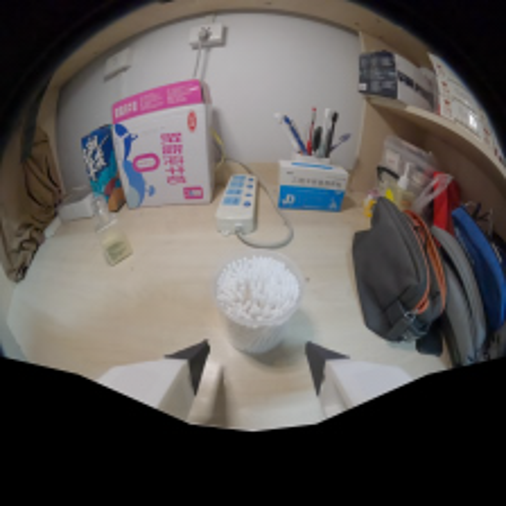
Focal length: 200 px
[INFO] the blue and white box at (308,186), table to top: 0.098 m.
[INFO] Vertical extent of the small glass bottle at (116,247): 0.103 m.
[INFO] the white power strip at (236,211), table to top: 0.036 m.
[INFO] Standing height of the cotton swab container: 0.077 m.
